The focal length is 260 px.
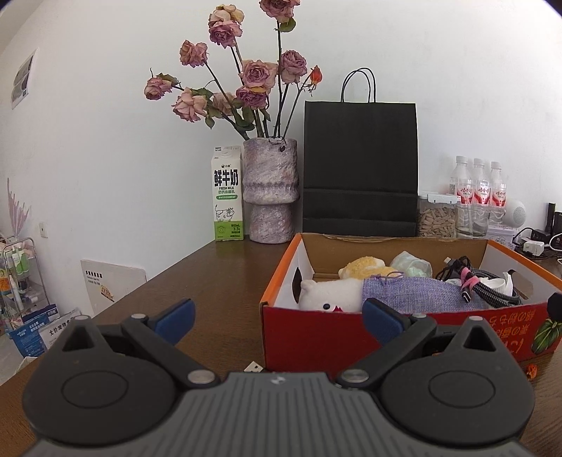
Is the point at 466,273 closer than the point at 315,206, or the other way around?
the point at 466,273

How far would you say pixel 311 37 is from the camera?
577 mm

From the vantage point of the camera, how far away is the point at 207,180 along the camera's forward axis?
735mm

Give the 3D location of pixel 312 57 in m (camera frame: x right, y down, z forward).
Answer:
(0.092, -0.484, 0.593)

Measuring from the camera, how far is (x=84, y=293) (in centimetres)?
100.2

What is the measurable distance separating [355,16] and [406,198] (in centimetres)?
54.8

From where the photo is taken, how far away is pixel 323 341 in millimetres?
180

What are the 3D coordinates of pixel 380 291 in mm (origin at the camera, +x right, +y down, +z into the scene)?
(101, 56, 243)

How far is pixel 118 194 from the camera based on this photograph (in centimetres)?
82.2

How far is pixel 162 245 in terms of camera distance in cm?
82.1

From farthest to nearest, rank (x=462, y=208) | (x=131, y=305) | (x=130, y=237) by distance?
(x=130, y=237)
(x=462, y=208)
(x=131, y=305)

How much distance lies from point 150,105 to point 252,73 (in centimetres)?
49.1

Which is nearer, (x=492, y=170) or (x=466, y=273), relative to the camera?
(x=466, y=273)

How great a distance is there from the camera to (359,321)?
170mm

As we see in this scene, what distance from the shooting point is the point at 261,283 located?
40.1 centimetres

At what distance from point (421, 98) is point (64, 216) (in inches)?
57.90

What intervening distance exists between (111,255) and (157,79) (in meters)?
0.715

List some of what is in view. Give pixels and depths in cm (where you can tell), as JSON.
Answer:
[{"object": "counter", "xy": [211, 281], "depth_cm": 40.9}, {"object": "small USB plug", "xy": [254, 367]}, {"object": "red cardboard box", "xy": [316, 338], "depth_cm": 18.0}]
